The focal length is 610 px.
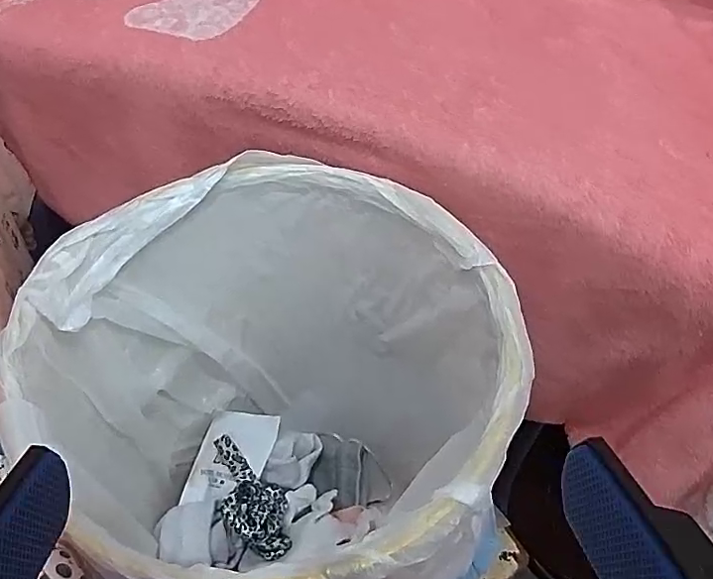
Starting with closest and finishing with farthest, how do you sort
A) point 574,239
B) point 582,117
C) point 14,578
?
point 14,578 → point 574,239 → point 582,117

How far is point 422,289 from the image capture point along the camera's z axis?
13.92 inches

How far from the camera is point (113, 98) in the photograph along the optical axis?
0.450m

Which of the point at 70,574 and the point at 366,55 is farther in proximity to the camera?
the point at 366,55

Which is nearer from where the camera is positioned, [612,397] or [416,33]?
[612,397]

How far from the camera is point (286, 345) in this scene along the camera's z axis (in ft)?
1.469

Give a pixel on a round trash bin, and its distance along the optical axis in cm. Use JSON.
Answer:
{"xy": [263, 401], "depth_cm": 47.9}

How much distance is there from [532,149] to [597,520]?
0.909ft

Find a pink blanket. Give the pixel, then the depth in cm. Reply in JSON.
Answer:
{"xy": [414, 83], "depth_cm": 38.3}

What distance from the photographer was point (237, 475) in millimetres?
415

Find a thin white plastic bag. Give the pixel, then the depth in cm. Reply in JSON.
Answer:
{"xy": [75, 262], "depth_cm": 29.8}

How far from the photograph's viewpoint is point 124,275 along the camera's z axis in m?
0.329

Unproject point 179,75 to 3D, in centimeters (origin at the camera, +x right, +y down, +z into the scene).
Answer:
(-12.5, -15.3, 40.9)

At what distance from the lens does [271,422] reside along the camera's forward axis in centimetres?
44.4

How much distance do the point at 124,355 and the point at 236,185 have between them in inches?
4.75

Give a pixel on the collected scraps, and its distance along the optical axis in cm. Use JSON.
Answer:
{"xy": [254, 502], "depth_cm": 39.4}

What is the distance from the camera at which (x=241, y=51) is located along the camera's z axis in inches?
16.17

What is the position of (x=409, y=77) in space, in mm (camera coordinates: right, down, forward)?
(36, -139, 389)

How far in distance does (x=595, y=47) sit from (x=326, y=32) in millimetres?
207

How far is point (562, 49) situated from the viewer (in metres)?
0.420

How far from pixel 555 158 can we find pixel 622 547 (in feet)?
0.928
